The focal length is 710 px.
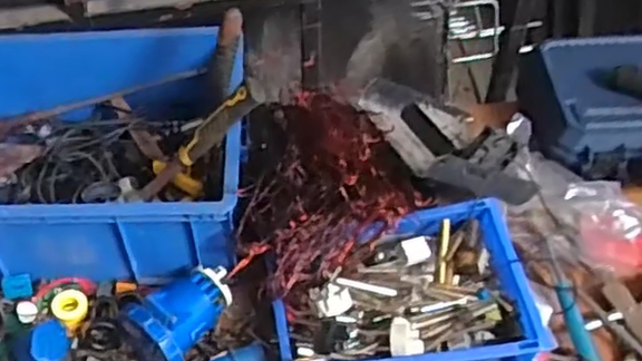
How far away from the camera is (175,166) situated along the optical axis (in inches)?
40.00

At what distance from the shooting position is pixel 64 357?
88.6 centimetres

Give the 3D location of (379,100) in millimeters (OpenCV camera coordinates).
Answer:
(83, -115, 1058)

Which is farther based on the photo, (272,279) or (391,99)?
(391,99)

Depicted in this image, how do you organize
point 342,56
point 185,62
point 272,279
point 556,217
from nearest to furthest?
1. point 272,279
2. point 556,217
3. point 185,62
4. point 342,56

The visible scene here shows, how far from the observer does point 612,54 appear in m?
1.152

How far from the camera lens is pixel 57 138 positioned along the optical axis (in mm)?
1095

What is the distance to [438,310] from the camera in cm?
89.3

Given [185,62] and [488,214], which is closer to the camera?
[488,214]

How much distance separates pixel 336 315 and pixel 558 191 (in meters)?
0.415

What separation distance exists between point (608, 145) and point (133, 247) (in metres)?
0.685

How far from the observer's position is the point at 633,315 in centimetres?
99.9

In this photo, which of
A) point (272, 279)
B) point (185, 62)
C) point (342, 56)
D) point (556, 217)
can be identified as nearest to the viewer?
point (272, 279)

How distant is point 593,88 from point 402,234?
15.56 inches

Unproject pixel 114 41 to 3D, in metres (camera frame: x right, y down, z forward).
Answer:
(-0.346, -0.232, 1.168)

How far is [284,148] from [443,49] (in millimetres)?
820

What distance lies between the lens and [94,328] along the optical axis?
0.921 metres

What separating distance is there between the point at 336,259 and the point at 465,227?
17.8 cm

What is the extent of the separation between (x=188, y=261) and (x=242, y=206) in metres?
0.125

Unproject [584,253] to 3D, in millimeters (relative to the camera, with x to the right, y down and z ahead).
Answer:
(369, 104, 1052)

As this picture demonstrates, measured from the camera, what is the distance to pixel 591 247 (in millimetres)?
1048

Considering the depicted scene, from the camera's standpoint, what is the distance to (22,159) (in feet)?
3.356
